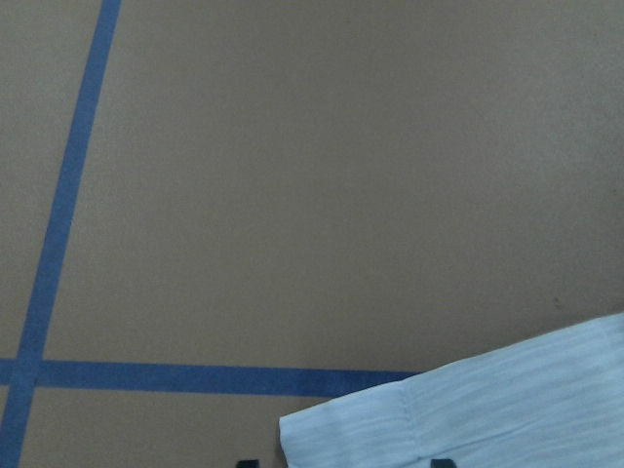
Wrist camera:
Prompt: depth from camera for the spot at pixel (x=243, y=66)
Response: 22.1 cm

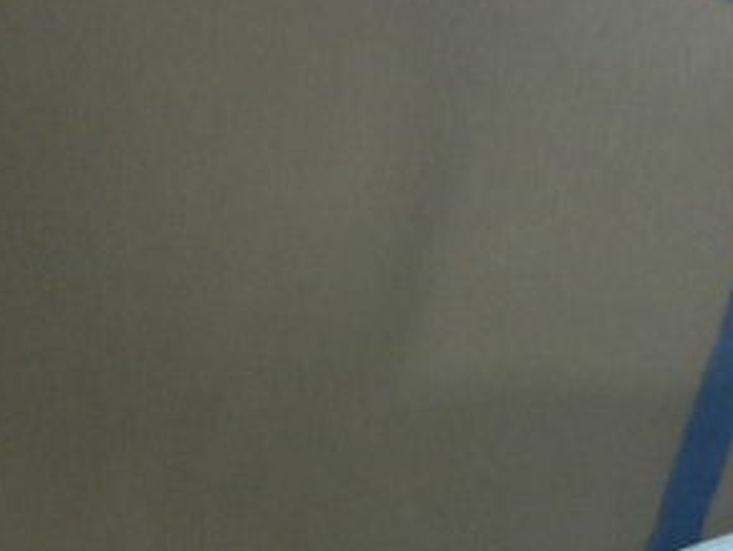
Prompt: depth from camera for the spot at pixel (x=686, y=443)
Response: 20.4 cm

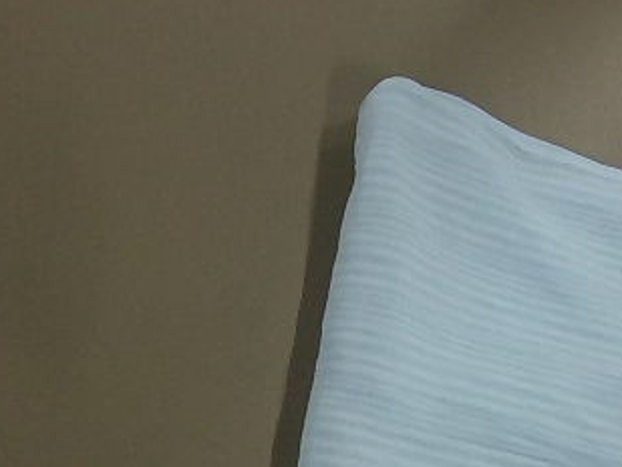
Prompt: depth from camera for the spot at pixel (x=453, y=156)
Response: 40.1 cm

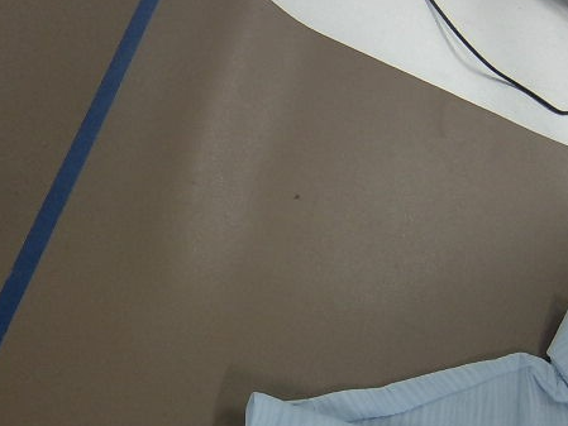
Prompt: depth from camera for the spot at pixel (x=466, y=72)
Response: 56.5 cm

